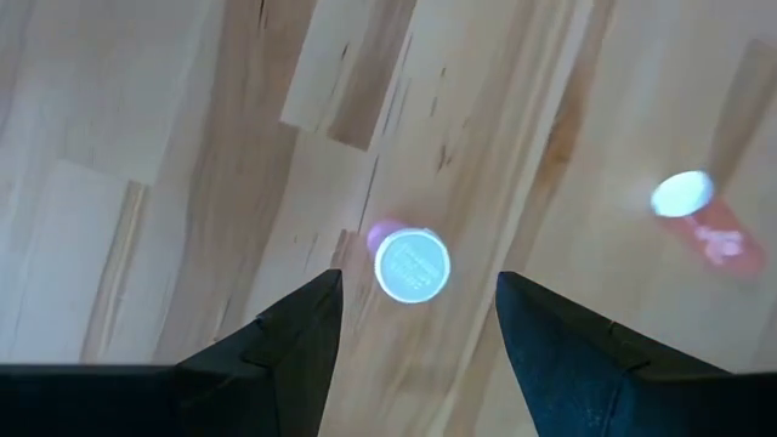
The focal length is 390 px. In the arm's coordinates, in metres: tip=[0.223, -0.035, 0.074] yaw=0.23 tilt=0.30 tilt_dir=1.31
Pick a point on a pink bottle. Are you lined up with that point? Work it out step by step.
Pink bottle: at (410, 264)
Where the gripper would land: (408, 269)
Offset right in the picture ≈ 0.000 m
Offset up in the picture ≈ 0.002 m
Picture right, in the arm's axes = (cos(yaw), sin(yaw)) = (cos(0.23), sin(0.23)) = (0.974, 0.228)
Picture up, in the arm's axes = (-sin(yaw), cos(yaw)) = (-0.228, 0.974)
Move = offset right · picture right + offset up · picture up = 0.000 · (0.974, 0.228) + 0.002 · (-0.228, 0.974) = (0.000, 0.002) m
New position = tip + move = (0.223, -0.035) + (0.000, 0.002) = (0.223, -0.033) m
Distance to move = √(0.000² + 0.002²) = 0.002 m
Lined up (within 0.02 m)? 0.002 < 0.02, so yes
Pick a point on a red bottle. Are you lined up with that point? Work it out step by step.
Red bottle: at (707, 219)
Where the gripper would land: (408, 269)
Offset right in the picture ≈ 0.194 m
Offset up in the picture ≈ 0.010 m
Picture right, in the arm's axes = (cos(yaw), sin(yaw)) = (cos(0.23), sin(0.23)) = (0.974, 0.228)
Picture up, in the arm's axes = (-sin(yaw), cos(yaw)) = (-0.228, 0.974)
Move = offset right · picture right + offset up · picture up = 0.194 · (0.974, 0.228) + 0.010 · (-0.228, 0.974) = (0.187, 0.054) m
New position = tip + move = (0.223, -0.035) + (0.187, 0.054) = (0.410, 0.019) m
Distance to move = √(0.187² + 0.054²) = 0.195 m
Lined up (within 0.02 m)? 0.195 ≥ 0.02, so no
